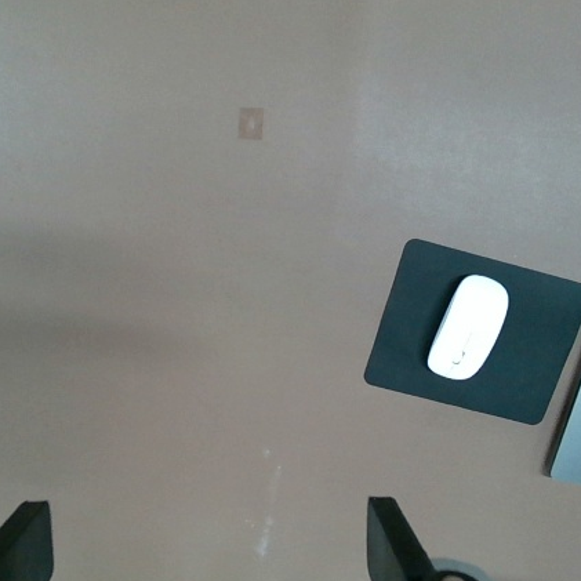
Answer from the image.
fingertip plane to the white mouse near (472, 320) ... 38 cm.
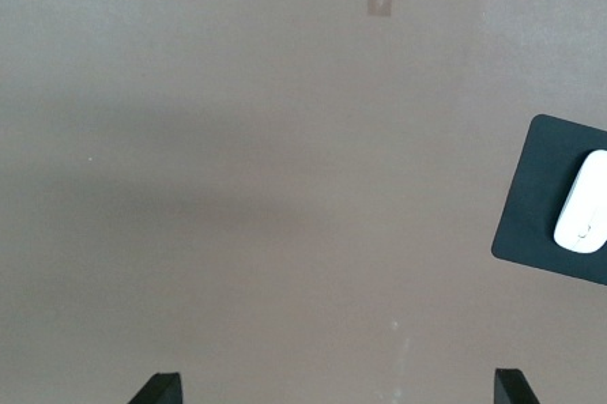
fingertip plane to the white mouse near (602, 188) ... 38 cm.
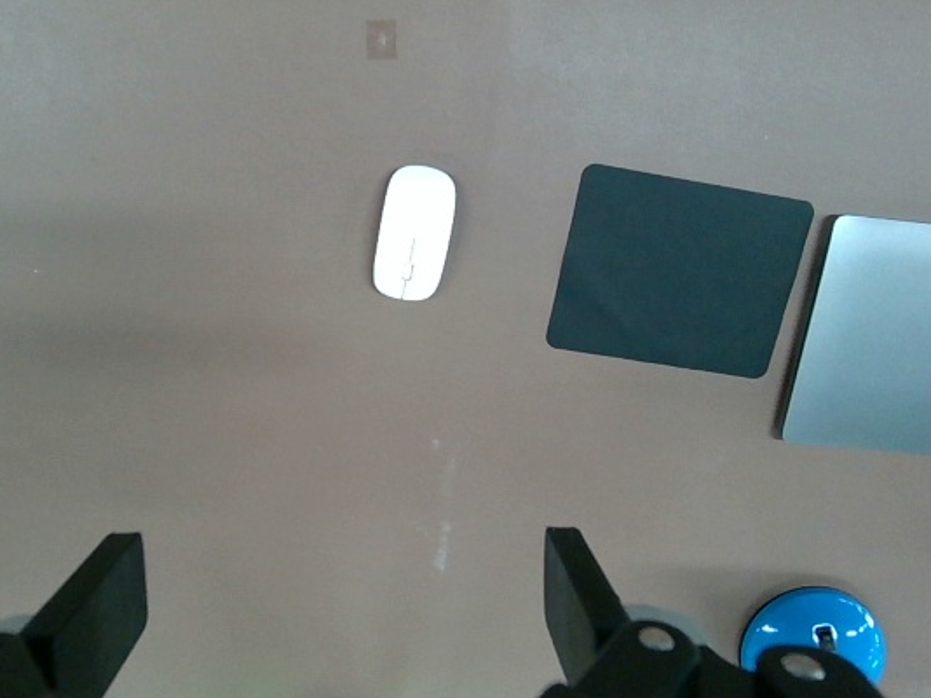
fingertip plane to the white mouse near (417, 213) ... 40 cm.
